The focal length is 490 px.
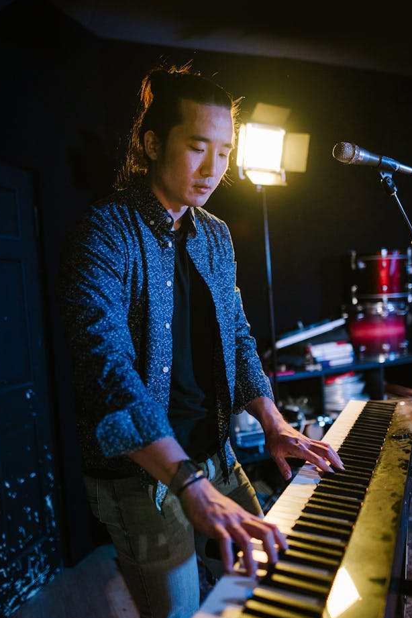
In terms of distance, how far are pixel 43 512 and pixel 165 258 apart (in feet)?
7.26

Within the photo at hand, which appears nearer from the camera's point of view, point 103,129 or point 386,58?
point 103,129

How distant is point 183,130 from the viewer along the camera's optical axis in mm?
1396

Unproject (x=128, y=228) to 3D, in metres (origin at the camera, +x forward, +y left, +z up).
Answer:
(1.35, 0.21, 0.22)

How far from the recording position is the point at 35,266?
2.96 m

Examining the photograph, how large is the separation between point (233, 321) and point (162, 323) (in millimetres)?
356

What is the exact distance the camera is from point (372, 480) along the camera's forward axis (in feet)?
3.80

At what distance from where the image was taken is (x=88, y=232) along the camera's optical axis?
1241 millimetres

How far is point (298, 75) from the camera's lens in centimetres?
435

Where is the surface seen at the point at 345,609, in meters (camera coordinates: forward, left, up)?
(0.70, -0.21, -0.44)

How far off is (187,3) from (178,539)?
3.41 m

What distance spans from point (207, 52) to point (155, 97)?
2902mm

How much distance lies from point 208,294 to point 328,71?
12.4 ft

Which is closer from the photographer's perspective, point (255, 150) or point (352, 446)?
point (352, 446)

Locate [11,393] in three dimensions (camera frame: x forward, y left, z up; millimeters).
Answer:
(2731, 1087, -472)

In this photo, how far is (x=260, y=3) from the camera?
11.4 ft

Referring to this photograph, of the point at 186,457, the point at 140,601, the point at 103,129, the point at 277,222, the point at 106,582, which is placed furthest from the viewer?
the point at 277,222

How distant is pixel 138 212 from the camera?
1.41 m

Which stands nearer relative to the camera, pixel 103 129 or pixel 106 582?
pixel 106 582

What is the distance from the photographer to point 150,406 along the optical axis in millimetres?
959

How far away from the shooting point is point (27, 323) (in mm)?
2882

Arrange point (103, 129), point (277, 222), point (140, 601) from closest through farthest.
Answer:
point (140, 601), point (103, 129), point (277, 222)

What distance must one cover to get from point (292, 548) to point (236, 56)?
4102 mm
